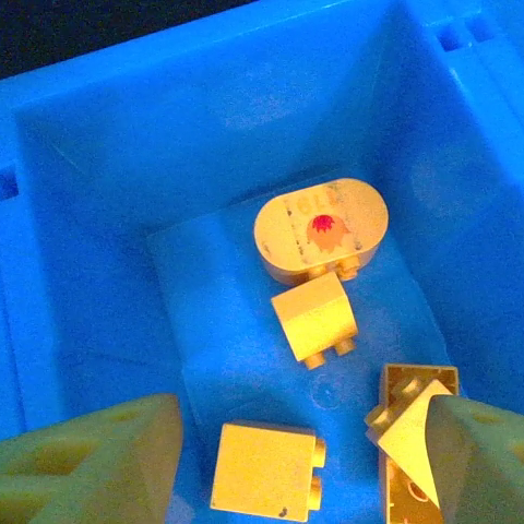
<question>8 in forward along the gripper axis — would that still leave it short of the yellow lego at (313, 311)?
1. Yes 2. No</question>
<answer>2</answer>
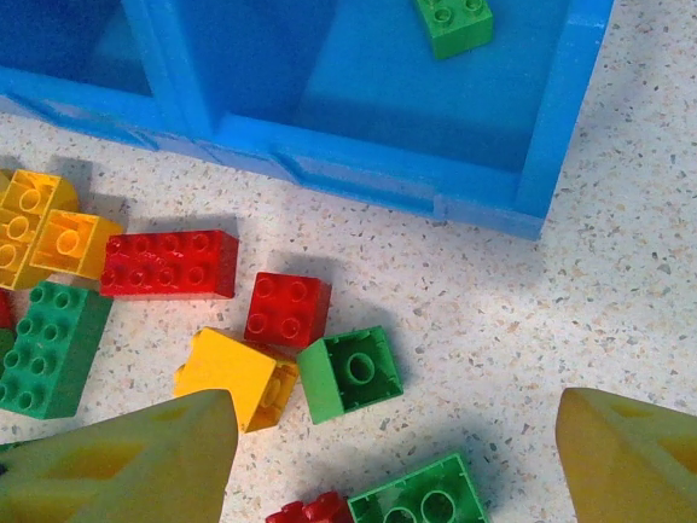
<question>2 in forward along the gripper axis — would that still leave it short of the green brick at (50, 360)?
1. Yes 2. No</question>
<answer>1</answer>
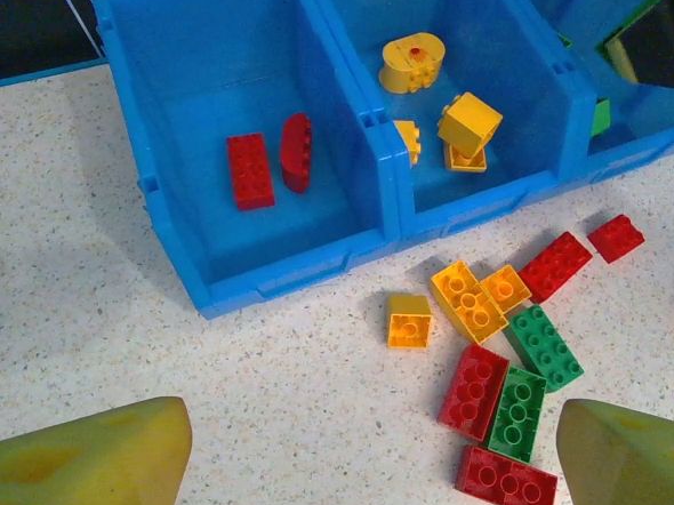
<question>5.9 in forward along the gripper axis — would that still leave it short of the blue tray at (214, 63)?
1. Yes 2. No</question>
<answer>1</answer>
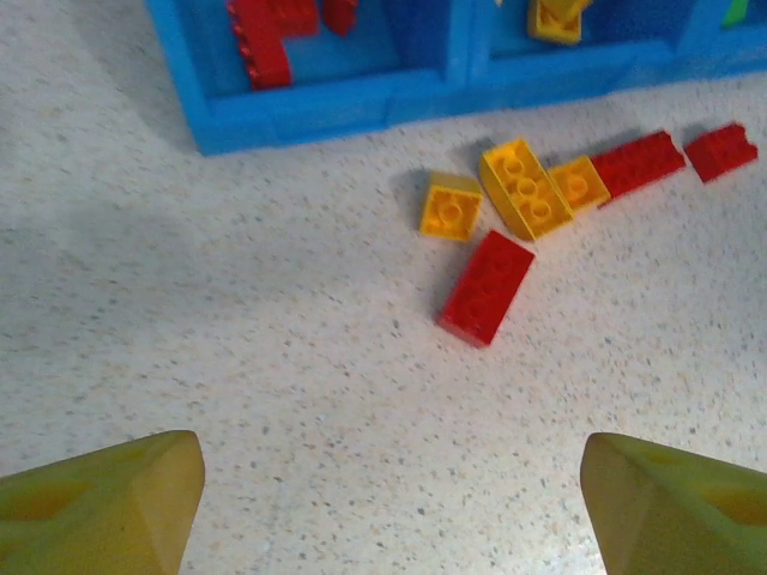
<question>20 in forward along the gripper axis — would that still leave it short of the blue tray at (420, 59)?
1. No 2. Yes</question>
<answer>1</answer>
